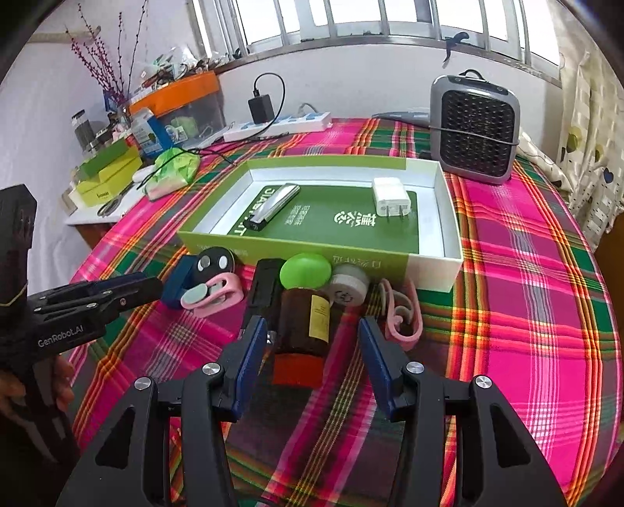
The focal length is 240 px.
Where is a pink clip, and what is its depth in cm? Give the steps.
Position in the image: (230, 291)
Edge pixels: (205, 282), (220, 311)
Apparent span = √((220 - 205)² + (311 - 282)²) = 33 px
Actual span ≈ 2.5 cm
Depth = focal length · actual span / apparent span = 240 · 2.5 / 33 = 18.2 cm
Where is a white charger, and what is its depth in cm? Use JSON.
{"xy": [393, 201], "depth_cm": 20.4}
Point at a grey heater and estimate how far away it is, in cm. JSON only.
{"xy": [475, 115], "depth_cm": 18.3}
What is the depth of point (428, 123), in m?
0.37
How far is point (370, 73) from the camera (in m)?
0.47
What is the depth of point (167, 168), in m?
0.34
